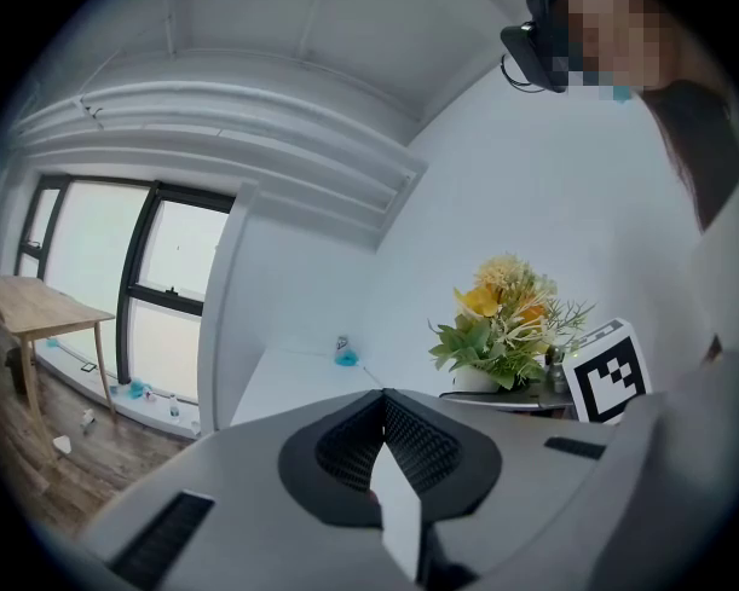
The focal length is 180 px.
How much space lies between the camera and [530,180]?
368 millimetres

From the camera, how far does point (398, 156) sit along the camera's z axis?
2.689ft

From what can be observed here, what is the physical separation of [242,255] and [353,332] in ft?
2.71

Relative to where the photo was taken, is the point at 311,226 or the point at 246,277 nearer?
the point at 246,277

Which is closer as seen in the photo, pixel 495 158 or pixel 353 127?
pixel 495 158

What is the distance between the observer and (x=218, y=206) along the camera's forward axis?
3.189 feet

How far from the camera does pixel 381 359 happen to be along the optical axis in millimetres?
894

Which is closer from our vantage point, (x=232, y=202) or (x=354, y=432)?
(x=354, y=432)

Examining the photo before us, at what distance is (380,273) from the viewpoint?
43.21 inches

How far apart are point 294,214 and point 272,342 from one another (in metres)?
0.78

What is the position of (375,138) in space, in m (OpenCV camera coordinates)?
(0.023, -0.773, 0.733)

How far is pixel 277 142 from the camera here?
786 millimetres

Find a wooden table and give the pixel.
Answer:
(42, 310)

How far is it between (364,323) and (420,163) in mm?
990

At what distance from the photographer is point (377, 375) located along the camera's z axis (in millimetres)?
885

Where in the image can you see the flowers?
(508, 318)

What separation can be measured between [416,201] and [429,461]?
1.04 m

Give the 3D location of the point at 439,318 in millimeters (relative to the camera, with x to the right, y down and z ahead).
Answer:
(248, 82, 617)

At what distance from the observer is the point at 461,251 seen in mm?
582
